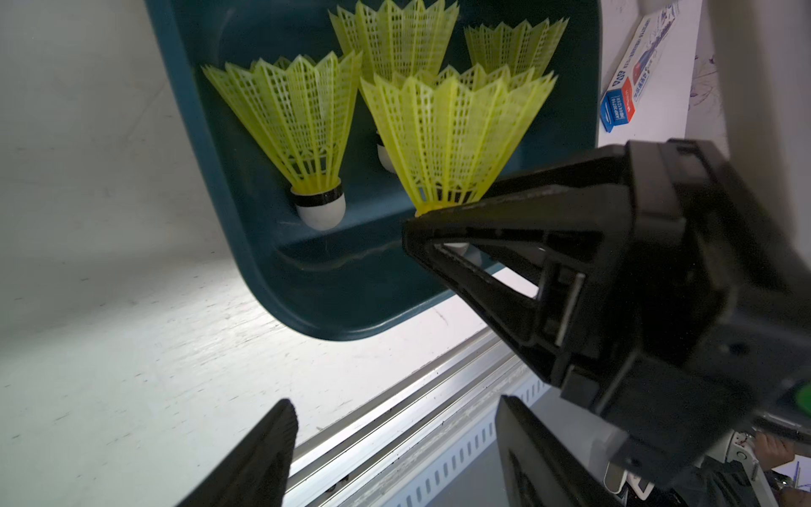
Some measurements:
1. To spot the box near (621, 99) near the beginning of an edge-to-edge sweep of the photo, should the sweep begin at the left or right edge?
Right.
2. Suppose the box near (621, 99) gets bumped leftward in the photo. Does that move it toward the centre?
Yes.
